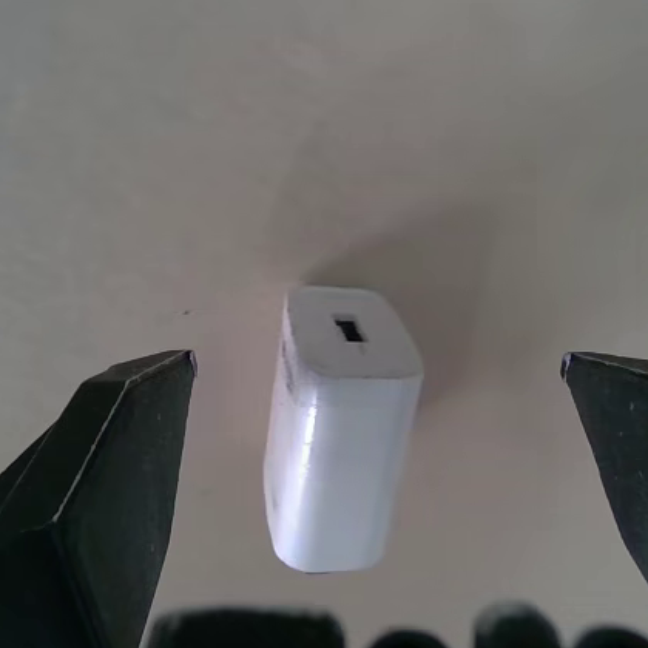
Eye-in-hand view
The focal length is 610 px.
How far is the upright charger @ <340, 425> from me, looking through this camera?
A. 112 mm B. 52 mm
A
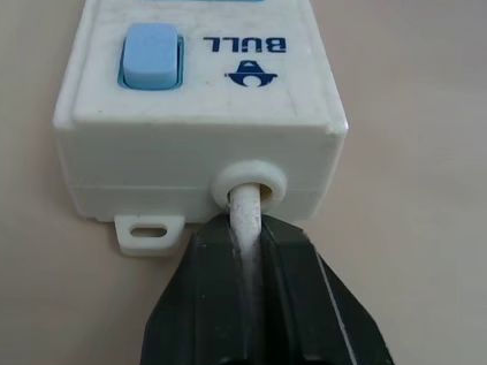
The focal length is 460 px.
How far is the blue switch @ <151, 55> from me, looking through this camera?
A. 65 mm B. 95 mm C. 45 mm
B
